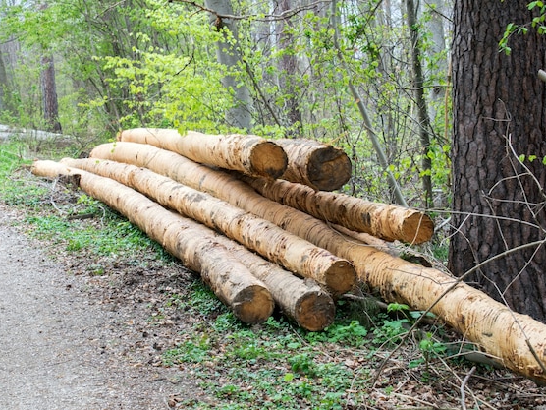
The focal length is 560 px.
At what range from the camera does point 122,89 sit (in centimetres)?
1641

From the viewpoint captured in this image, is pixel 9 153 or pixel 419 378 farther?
pixel 9 153

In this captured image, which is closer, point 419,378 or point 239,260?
point 419,378

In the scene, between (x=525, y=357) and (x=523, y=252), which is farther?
(x=523, y=252)

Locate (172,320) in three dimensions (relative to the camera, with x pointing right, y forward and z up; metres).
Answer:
(-1.08, 6.02, -1.23)

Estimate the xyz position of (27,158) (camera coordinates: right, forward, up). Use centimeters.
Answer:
(-686, 1563, 129)

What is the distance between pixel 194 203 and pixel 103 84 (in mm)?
10462

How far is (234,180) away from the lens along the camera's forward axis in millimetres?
7897

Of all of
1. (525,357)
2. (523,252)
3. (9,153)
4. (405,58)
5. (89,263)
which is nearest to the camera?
(525,357)

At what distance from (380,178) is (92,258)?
446 cm

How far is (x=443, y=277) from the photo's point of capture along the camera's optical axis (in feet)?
17.3

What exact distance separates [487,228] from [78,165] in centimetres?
1017

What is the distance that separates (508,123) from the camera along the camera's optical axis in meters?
4.93

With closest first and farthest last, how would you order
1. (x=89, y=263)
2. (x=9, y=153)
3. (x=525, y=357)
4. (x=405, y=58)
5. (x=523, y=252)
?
1. (x=525, y=357)
2. (x=523, y=252)
3. (x=89, y=263)
4. (x=405, y=58)
5. (x=9, y=153)

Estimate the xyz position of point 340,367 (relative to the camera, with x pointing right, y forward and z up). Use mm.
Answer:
(570, 4760, -1373)

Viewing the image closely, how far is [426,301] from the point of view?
519 cm

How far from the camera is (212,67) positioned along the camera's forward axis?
986cm

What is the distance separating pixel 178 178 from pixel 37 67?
485 inches

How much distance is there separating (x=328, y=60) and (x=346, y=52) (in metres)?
0.34

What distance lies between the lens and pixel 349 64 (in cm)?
825

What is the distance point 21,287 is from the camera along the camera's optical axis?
6866mm

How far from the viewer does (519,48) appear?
4.94 metres

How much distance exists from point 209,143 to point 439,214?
350cm
